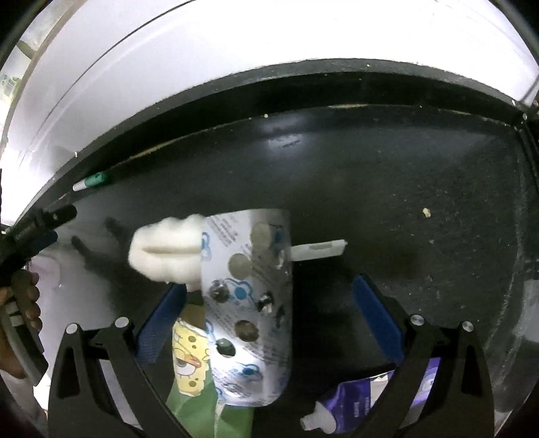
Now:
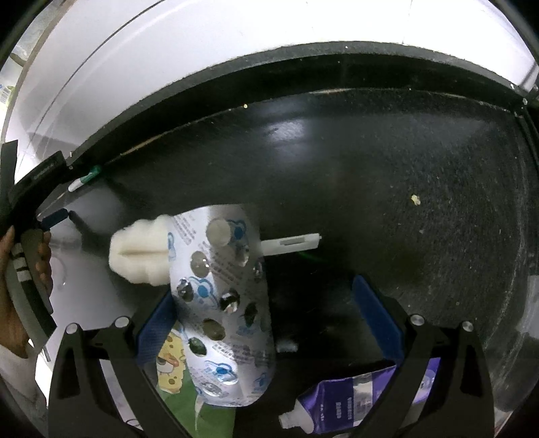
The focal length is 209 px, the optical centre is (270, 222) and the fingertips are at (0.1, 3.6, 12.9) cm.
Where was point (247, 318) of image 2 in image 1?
[276, 320]
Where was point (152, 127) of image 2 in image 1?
[165, 132]
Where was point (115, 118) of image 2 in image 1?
[128, 119]
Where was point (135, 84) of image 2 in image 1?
[150, 87]
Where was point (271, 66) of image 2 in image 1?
[297, 78]
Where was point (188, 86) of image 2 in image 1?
[211, 92]
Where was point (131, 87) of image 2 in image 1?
[144, 90]
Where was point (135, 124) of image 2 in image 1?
[150, 127]
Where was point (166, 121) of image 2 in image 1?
[183, 126]
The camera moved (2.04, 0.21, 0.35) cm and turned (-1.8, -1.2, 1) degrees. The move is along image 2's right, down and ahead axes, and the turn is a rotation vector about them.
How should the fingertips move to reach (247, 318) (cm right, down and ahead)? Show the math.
Match in image 1: (276, 320)
Lens distortion: too large to triangulate
Depth by eye ≈ 9.1 cm
Right of the camera ≈ -1.1 cm
Down from the camera ≈ 4.6 cm
From the fingertips = (right, down, depth) − fingertips = (-1.1, 4.6, 9.1) − (0.1, 3.6, 12.9) = (-1.2, 1.0, -3.8) cm
Between the fingers? maybe
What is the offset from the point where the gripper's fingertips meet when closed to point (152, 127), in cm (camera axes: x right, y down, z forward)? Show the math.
Match in image 1: (165, 132)
Lens distortion: too large to triangulate
Depth by eye ≈ 17.7 cm
Right of the camera ≈ -12.4 cm
Down from the camera ≈ -9.9 cm
From the fingertips = (right, down, depth) − fingertips = (-12.4, -9.9, 17.7) − (0.1, 3.6, 12.9) = (-12.5, -13.5, 4.8) cm
Between the fingers? no
